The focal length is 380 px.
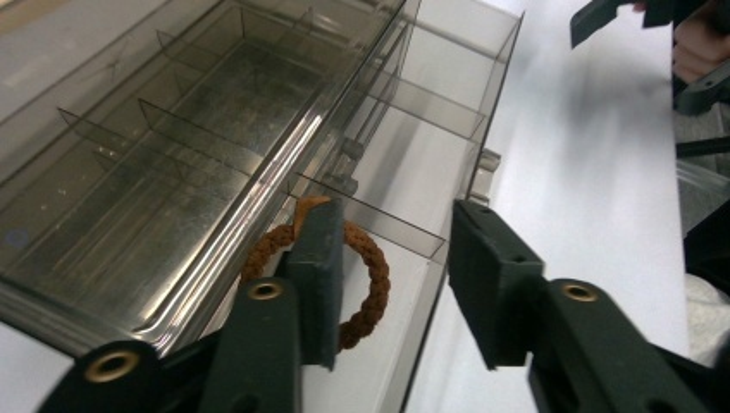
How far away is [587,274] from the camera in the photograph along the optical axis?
245 millimetres

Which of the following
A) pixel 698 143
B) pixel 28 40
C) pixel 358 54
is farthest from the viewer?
pixel 698 143

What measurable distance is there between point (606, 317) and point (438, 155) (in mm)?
222

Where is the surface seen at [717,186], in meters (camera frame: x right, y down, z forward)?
(1.205, -0.069, 1.271)

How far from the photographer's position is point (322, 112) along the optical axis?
0.140 m

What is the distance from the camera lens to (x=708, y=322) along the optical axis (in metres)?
0.337

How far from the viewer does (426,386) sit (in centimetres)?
19.6

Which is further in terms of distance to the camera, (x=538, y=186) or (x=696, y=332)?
(x=696, y=332)

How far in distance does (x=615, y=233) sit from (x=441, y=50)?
179 millimetres

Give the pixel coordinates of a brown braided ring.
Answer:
[365,284]

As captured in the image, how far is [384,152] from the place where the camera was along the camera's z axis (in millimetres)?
270

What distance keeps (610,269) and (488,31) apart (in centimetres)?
17.5

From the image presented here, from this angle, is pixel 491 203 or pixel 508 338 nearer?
pixel 508 338

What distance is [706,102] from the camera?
21.8 cm

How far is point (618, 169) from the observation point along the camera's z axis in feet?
0.977

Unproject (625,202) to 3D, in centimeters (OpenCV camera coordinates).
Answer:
(19.8, -0.4, 28.2)

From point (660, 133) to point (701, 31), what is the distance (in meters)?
0.083

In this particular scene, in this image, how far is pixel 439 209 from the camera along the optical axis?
253mm
